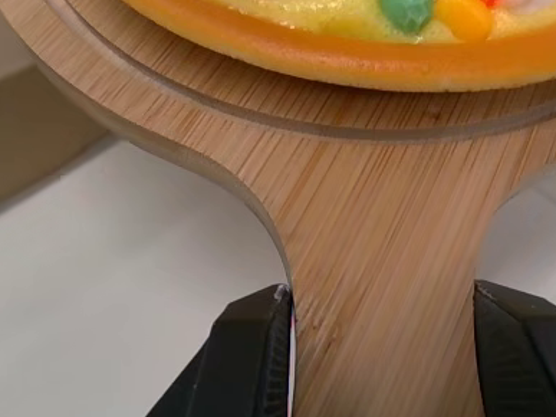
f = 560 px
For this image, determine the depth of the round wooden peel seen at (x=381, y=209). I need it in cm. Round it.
10 centimetres
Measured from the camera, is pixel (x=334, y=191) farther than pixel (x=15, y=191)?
no
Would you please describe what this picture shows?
A black gripper is positioned around the handle of a wooden board that holds what looks like a toy pizza with an orange rim and colourful toppings, above a white surface.
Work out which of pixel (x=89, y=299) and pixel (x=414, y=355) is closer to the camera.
pixel (x=414, y=355)
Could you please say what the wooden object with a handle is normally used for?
Serving or carrying food.
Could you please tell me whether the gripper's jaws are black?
Yes, they are black.
